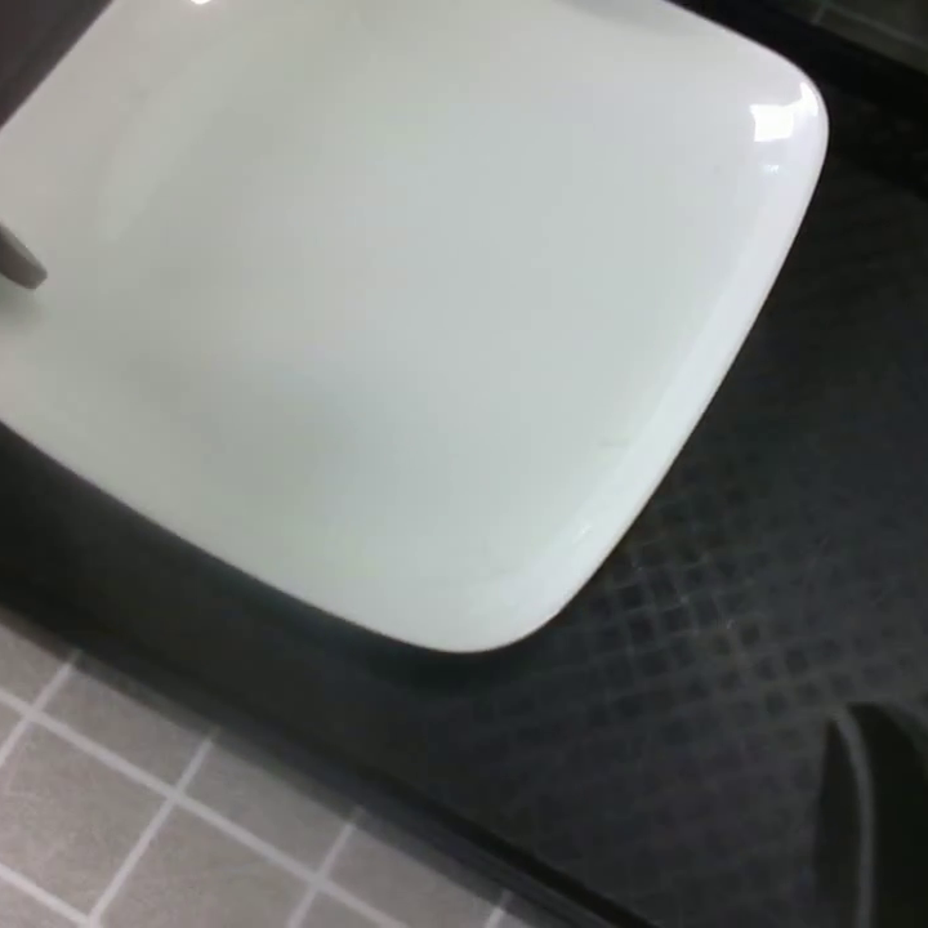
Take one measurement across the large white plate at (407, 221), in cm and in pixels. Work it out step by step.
True span ≈ 24.5 cm
Edges: (54, 71), (700, 414)
Span in the image = √((700 - 54)² + (414 - 71)²) = 731 px
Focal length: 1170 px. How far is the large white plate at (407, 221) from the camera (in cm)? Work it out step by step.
Depth = focal length × true span / span in the image = 1170 × 24.5 / 731 = 39.2 cm
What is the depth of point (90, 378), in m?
0.369
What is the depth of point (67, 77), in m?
0.394
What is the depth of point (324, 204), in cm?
39.2
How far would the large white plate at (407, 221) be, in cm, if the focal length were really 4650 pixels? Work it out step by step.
Depth = focal length × true span / span in the image = 4650 × 24.5 / 731 = 155.8 cm
